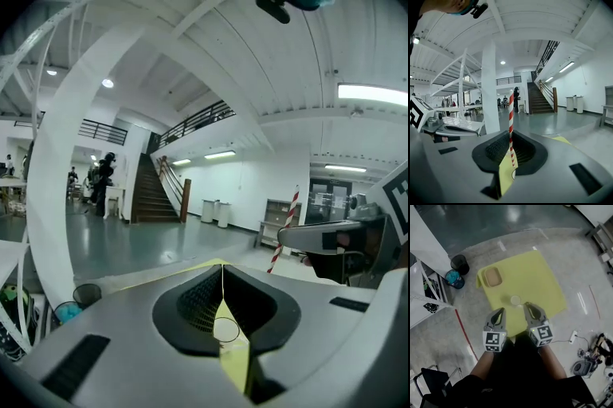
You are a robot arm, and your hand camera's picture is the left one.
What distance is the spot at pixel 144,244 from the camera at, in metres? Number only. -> 1.736
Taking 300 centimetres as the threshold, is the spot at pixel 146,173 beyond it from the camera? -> yes
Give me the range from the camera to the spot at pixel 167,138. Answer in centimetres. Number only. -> 513.3
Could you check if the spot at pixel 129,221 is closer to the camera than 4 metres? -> yes
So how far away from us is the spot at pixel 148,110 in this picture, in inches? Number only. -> 201.8
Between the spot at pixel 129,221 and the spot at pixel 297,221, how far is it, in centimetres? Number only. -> 387.0
